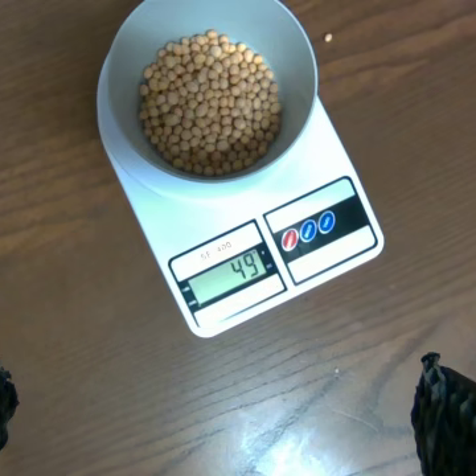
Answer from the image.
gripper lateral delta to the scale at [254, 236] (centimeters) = right: 2.6
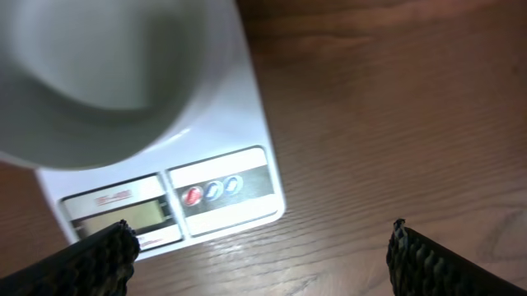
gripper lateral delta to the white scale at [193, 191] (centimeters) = left: 5.0
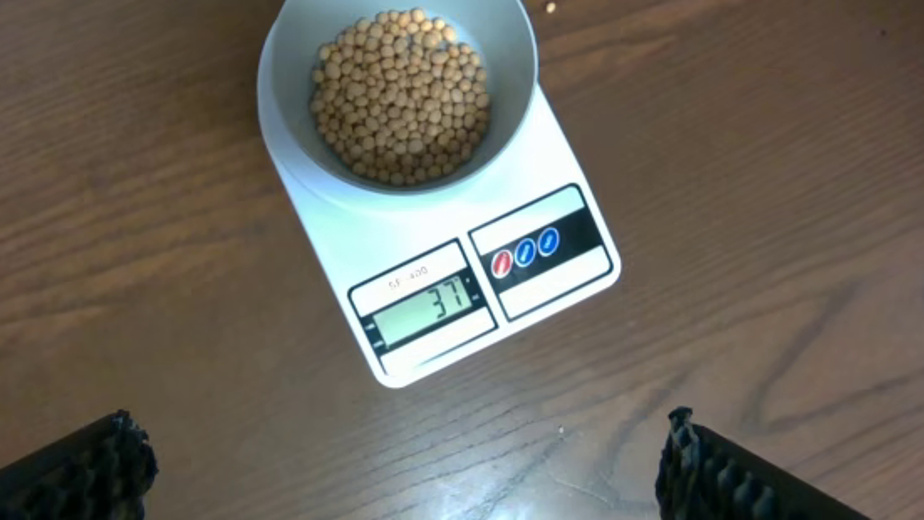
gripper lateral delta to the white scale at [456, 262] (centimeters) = right: 2.6
